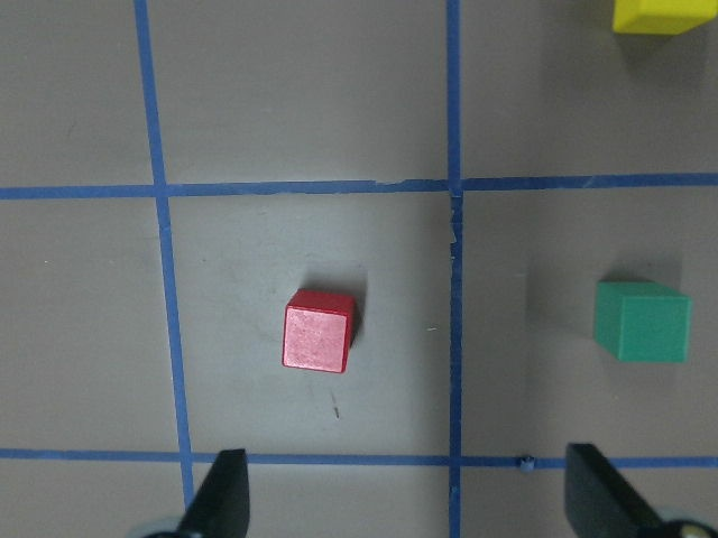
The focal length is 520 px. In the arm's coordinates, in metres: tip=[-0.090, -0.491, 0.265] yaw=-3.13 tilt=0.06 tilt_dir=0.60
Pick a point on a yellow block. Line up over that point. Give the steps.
Yellow block: pixel (666, 19)
Where the gripper would land: (396, 291)
Gap right in the picture ≈ 0.182 m
Gap up in the picture ≈ 0.192 m
Picture right, in the arm's axes = (cos(yaw), sin(yaw)) = (cos(-3.13), sin(-3.13)) = (-1.000, -0.012)
Picture up, in the arm's axes = (-sin(yaw), cos(yaw)) = (0.012, -1.000)
Move = gap right × picture right + gap up × picture up = 0.182 × (-1.000, -0.012) + 0.192 × (0.012, -1.000) = (-0.180, -0.194) m
Target = tip + move = (-0.090, -0.491) + (-0.180, -0.194) = (-0.270, -0.685) m
Distance to move = √((-0.180)² + (-0.194)²) = 0.265 m
Lined up before moving (within 0.02 m)? 0.265 ≥ 0.02, so no
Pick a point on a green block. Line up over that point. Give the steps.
Green block: pixel (642, 316)
Where the gripper would land: (396, 291)
Gap right in the picture ≈ 0.177 m
Gap up in the picture ≈ -0.011 m
Picture right, in the arm's axes = (cos(yaw), sin(yaw)) = (cos(-3.13), sin(-3.13)) = (-1.000, -0.012)
Picture up, in the arm's axes = (-sin(yaw), cos(yaw)) = (0.012, -1.000)
Move = gap right × picture right + gap up × picture up = 0.177 × (-1.000, -0.012) + (-0.011) × (0.012, -1.000) = (-0.177, 0.009) m
Target = tip + move = (-0.090, -0.491) + (-0.177, 0.009) = (-0.267, -0.482) m
Distance to move = √((-0.177)² + 0.009²) = 0.177 m
Lined up before moving (within 0.02 m)? 0.177 ≥ 0.02, so no
